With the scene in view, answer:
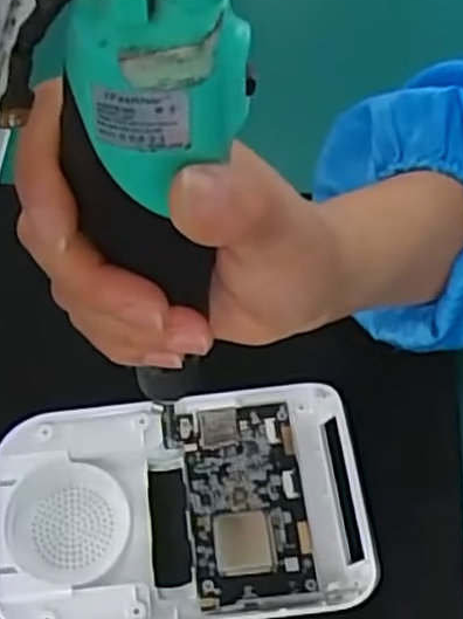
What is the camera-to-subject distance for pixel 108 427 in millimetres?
360

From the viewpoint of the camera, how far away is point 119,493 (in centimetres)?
35.4

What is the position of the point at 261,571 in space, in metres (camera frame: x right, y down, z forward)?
(0.012, 0.107, 0.333)

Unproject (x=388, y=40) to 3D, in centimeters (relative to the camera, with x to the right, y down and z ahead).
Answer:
(17.3, -29.8, 91.0)

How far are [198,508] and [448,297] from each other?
0.135 metres

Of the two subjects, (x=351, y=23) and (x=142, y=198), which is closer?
(x=142, y=198)

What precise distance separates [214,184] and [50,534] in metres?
0.216

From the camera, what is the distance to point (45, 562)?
1.116 ft

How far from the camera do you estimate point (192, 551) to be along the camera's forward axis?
0.338 metres

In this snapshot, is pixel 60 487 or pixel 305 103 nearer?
pixel 60 487

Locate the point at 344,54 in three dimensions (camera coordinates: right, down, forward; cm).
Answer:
(12.2, -27.9, 89.6)

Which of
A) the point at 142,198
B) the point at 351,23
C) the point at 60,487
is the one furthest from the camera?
the point at 351,23

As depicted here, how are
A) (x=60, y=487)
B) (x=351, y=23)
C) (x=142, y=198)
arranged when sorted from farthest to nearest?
(x=351, y=23) → (x=60, y=487) → (x=142, y=198)

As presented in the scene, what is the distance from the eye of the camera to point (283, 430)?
0.360 m

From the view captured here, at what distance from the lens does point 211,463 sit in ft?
1.161

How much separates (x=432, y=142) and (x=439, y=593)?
0.183 m

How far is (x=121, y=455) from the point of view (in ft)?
1.176

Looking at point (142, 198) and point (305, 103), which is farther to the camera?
point (305, 103)

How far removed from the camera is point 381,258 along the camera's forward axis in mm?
291

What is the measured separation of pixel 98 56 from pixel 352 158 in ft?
0.703

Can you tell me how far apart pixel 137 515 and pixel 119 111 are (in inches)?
8.51

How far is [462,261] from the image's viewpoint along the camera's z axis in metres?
0.314

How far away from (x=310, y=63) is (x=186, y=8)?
29.63 inches
